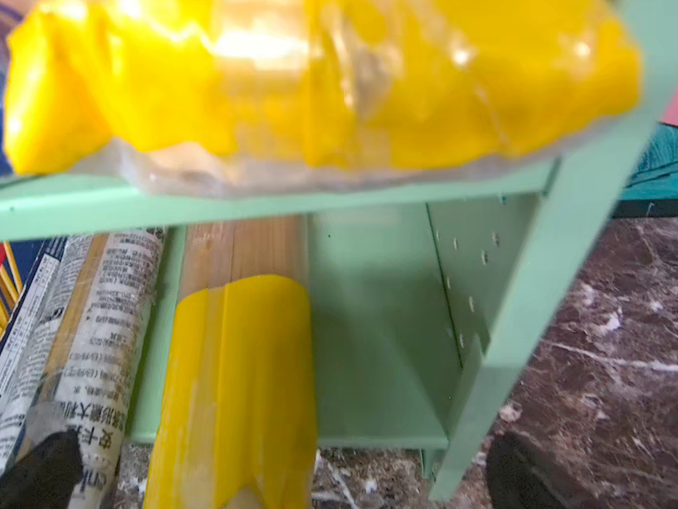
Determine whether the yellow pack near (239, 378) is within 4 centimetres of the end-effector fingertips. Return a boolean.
false

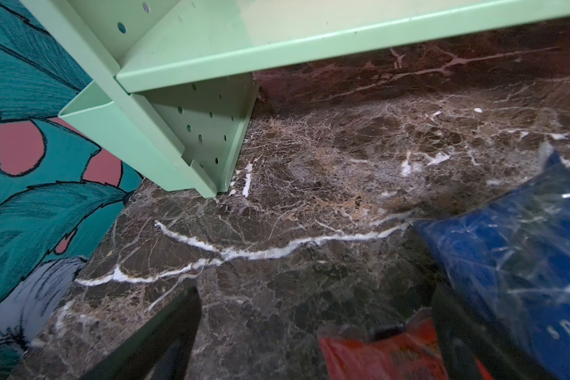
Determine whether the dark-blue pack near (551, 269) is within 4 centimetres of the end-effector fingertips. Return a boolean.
false

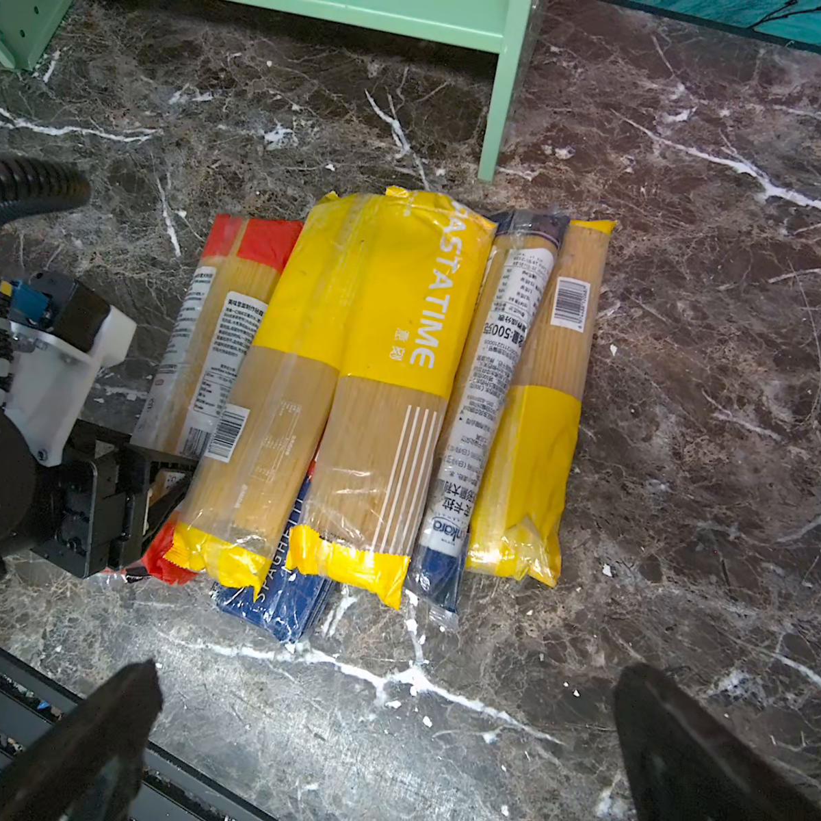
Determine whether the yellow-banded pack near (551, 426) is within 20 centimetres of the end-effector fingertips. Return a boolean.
false

